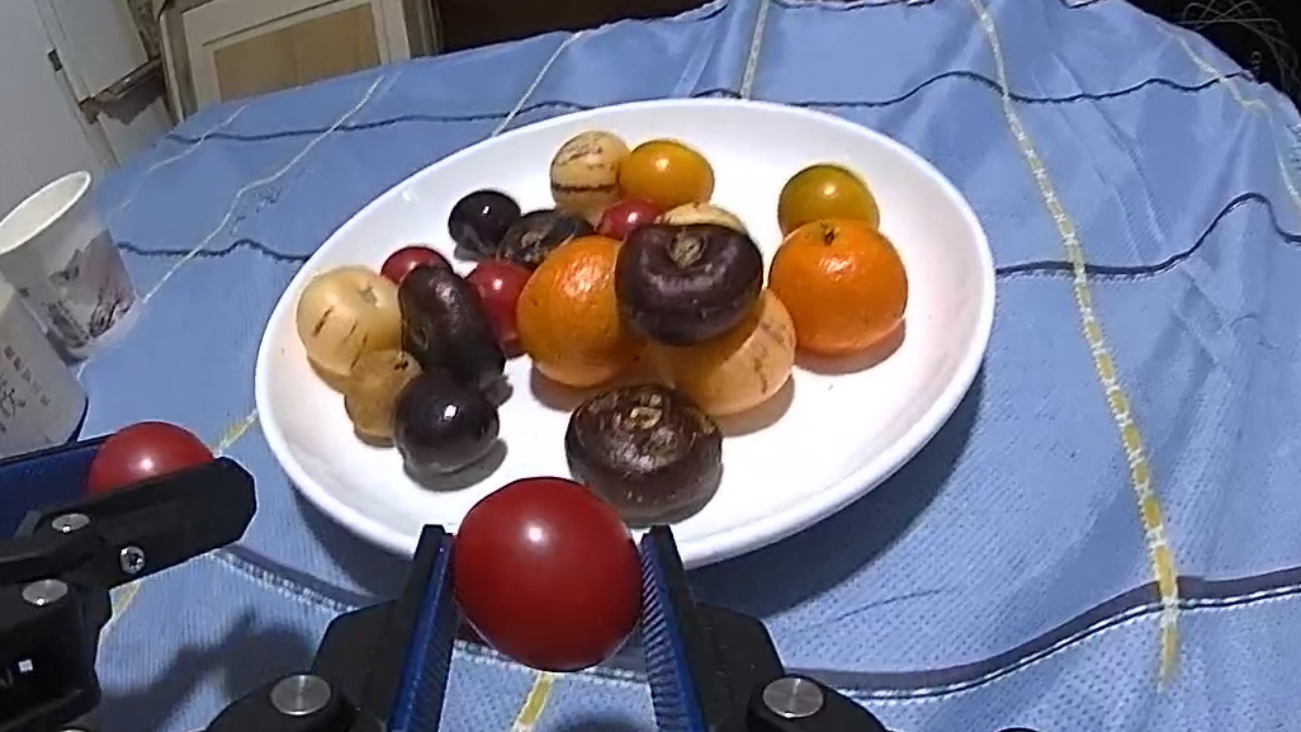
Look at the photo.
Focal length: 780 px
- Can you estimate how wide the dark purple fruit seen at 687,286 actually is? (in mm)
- 40 millimeters
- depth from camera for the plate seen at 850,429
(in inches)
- 8.4 inches
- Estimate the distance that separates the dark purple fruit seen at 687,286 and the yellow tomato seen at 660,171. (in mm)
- 107 millimeters
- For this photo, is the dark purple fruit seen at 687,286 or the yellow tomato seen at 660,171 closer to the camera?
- the dark purple fruit
